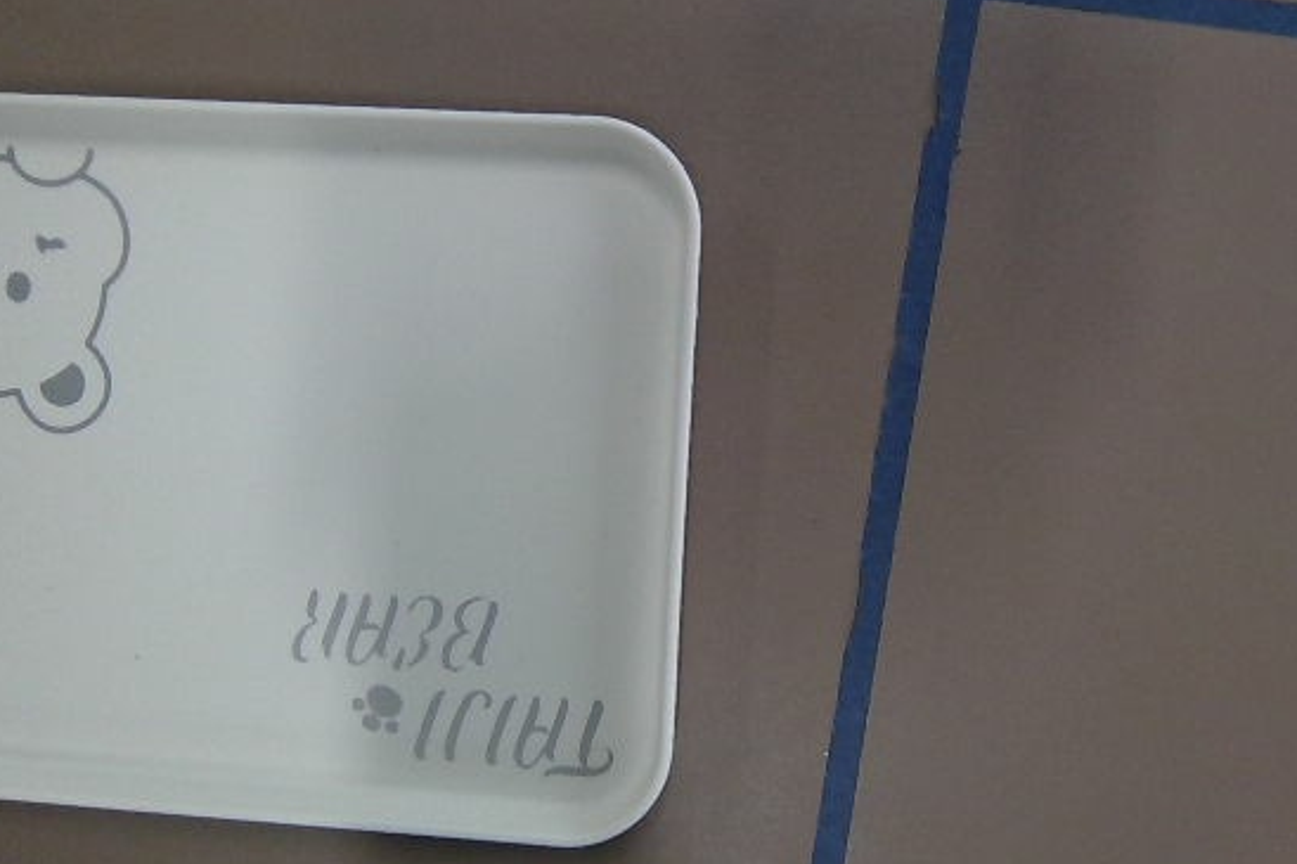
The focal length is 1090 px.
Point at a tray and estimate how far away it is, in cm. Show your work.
Pixel: (320, 384)
Endpoints: (296, 822), (324, 108)
Span in the image = sqrt((324 - 296)**2 + (822 - 108)**2) = 715 px
Actual span ~ 22.4 cm
Distance = focal length * actual span / span in the image = 1090 * 22.4 / 715 = 34.1 cm
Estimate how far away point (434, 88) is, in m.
0.339
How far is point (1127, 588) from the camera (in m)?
0.336
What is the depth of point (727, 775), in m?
0.346
